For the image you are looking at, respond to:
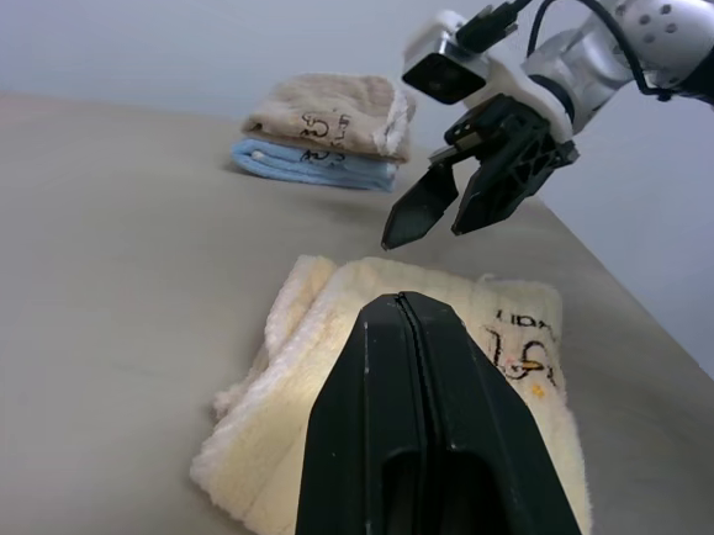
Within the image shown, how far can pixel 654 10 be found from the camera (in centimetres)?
28.4

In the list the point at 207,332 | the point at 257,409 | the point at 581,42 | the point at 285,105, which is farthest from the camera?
the point at 285,105

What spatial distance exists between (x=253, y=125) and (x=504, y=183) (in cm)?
24.9

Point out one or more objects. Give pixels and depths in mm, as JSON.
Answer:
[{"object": "towel", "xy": [287, 392], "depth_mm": 180}]

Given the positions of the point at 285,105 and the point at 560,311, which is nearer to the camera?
the point at 560,311

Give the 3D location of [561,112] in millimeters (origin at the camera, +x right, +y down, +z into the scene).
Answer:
(120, -91, 285)

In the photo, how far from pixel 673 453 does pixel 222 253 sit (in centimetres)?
26.0

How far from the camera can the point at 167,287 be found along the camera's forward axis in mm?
266

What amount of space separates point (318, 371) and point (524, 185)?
6.95 inches

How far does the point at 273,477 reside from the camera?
16.2 cm

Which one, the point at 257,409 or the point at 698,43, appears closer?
the point at 257,409

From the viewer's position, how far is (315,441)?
63 millimetres

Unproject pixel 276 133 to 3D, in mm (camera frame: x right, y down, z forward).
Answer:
(-72, -120, 434)

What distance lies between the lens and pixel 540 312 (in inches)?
9.95

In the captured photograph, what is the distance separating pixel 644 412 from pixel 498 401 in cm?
20.9

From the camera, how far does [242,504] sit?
15.4cm

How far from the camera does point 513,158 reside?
11.01 inches

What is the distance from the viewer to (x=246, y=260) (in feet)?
1.003
